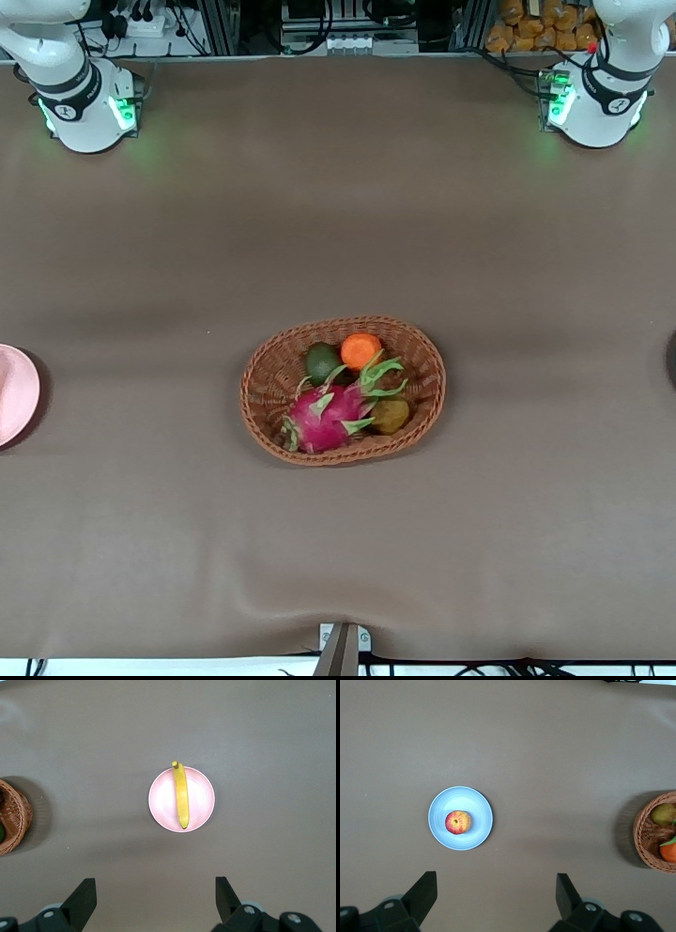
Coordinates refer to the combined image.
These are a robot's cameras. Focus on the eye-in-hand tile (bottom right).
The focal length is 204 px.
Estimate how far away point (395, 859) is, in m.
0.669
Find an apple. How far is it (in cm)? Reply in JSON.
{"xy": [458, 822], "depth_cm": 59.2}
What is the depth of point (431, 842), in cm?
66.3
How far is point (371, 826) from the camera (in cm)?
66.1
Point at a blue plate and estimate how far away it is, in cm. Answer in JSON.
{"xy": [480, 808], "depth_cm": 64.3}
